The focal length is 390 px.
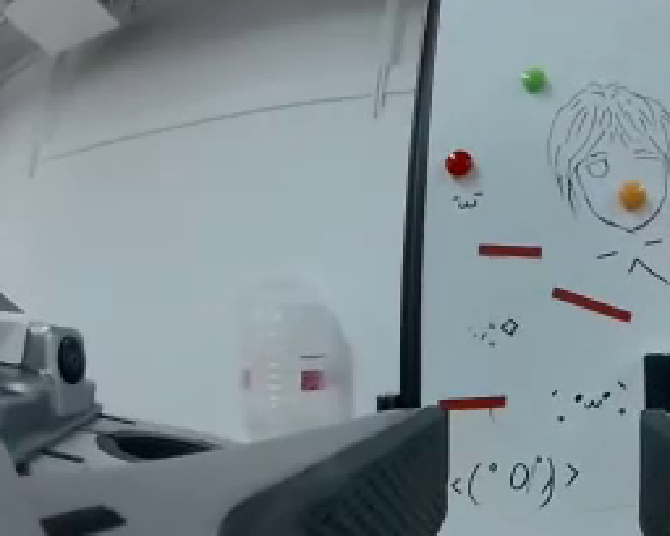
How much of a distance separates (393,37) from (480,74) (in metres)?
1.431

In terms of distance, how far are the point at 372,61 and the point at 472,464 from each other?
66.05 inches

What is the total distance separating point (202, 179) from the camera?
1.895 metres

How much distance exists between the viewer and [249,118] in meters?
1.863

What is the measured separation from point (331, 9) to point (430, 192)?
1.856 metres

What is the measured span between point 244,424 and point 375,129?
45.76 inches

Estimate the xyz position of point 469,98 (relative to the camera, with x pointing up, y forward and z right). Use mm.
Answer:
(198, 416, 142)

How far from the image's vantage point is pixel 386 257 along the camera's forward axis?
4.606 ft

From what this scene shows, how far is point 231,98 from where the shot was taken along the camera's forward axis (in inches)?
77.16

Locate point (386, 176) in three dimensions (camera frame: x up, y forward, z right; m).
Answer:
(0.337, 1.475, 0.175)

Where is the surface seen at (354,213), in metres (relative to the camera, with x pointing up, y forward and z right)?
(0.199, 1.498, 0.066)

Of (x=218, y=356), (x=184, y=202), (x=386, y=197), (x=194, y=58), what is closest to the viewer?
(x=386, y=197)

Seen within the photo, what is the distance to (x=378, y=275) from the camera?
1404 mm

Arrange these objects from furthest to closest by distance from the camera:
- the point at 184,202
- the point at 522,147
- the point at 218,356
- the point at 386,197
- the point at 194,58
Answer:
the point at 194,58 > the point at 184,202 > the point at 218,356 > the point at 386,197 > the point at 522,147

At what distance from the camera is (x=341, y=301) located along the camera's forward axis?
1.443 m

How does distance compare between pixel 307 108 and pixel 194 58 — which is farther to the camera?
pixel 194 58

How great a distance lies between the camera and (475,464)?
0.341 m

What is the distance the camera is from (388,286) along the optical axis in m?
1.378

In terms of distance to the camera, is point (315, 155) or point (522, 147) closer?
point (522, 147)

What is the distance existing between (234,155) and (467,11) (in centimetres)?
152.7

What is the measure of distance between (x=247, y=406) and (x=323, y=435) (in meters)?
1.392

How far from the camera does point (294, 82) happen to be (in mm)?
1803

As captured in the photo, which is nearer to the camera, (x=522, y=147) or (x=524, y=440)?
(x=524, y=440)
